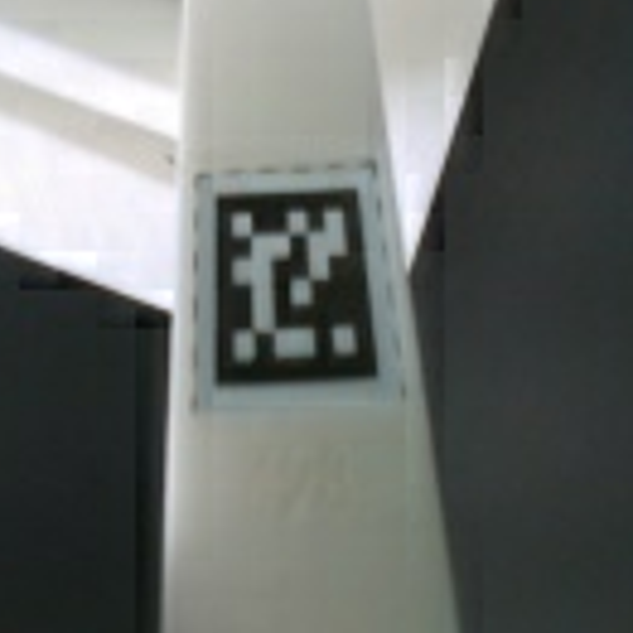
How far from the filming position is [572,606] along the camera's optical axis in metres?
0.283

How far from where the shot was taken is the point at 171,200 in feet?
0.565

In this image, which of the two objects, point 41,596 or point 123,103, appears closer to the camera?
point 123,103

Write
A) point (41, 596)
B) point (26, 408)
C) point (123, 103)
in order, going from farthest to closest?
point (41, 596) > point (26, 408) > point (123, 103)

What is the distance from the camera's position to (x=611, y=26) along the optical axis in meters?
0.199

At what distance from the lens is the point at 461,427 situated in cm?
24.6

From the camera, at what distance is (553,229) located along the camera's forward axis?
0.220 m

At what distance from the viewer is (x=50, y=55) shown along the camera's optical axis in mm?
158

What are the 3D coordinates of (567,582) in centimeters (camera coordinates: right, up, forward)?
(8.8, -5.3, 27.8)

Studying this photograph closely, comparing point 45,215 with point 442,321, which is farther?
point 442,321

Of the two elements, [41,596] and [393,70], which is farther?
[41,596]

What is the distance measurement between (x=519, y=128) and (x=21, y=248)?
12.8 centimetres

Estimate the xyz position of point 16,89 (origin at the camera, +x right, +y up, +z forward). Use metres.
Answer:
(-0.065, 0.028, 0.162)

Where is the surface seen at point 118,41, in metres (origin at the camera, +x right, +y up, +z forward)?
(-0.044, 0.034, 0.166)

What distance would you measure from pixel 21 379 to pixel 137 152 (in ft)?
0.259

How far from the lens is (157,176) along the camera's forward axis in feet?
0.560

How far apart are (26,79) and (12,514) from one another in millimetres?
111

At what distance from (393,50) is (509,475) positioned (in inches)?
4.60

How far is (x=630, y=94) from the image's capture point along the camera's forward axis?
20.7 cm

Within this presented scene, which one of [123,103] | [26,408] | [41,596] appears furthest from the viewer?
[41,596]

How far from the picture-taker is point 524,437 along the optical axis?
25.0cm
